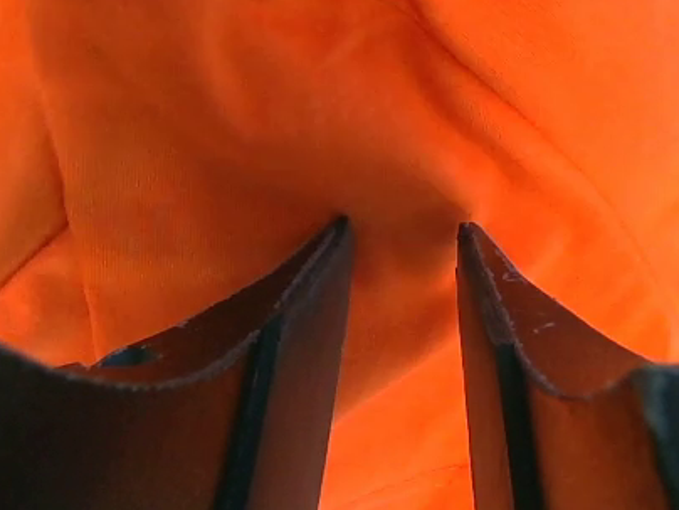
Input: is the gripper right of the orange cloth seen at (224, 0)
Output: Yes
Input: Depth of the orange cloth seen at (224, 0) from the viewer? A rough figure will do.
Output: 0.12 meters
